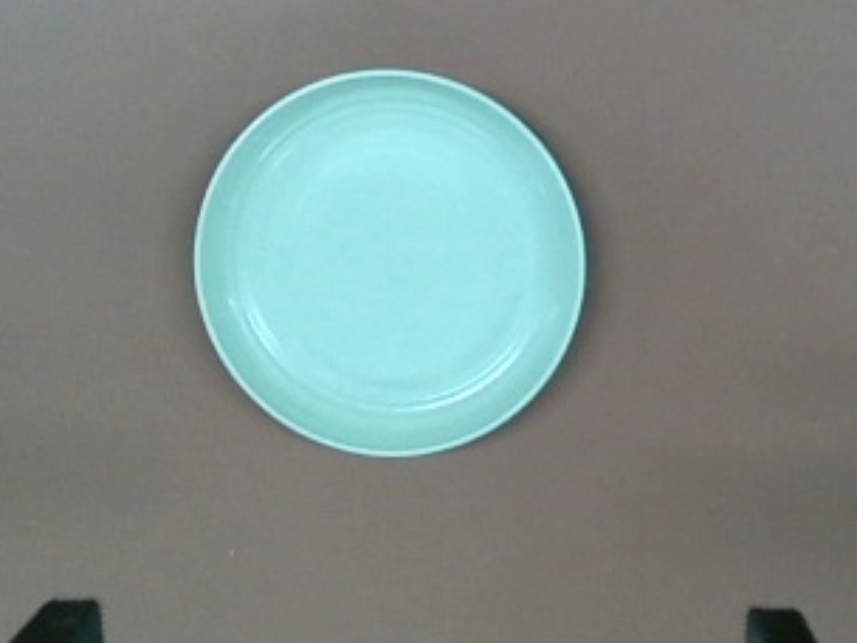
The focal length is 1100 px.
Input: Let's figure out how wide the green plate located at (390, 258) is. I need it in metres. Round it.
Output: 0.20 m
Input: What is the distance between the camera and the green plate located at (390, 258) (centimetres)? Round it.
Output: 57 cm
